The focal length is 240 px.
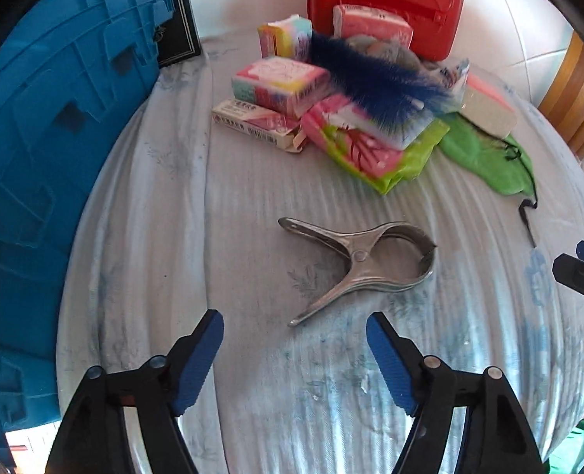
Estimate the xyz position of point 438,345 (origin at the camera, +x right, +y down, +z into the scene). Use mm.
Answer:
(120, 86, 154)

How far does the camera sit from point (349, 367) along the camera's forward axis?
15.6 centimetres

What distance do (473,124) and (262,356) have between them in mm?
360

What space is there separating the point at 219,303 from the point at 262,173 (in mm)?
122

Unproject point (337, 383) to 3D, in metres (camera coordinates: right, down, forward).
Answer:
(0.034, 0.108, 0.151)

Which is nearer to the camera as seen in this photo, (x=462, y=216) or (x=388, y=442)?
(x=388, y=442)

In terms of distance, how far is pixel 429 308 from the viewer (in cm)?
16.6

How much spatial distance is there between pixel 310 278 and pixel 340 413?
4.32 inches

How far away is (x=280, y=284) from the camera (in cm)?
18.3

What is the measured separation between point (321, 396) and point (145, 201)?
23.6cm

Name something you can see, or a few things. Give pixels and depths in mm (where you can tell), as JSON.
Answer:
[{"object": "steel clamp", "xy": [363, 261]}, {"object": "ribbed blue plastic container", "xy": [41, 175]}, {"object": "striped bed sheet", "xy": [255, 377], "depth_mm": 152}]

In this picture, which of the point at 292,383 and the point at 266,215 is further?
the point at 266,215

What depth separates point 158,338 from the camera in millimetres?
157

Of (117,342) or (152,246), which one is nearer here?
(117,342)

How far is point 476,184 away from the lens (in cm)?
21.0

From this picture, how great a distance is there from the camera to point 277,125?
202 mm

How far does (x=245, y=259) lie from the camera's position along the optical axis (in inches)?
7.54

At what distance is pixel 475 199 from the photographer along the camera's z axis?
0.667ft
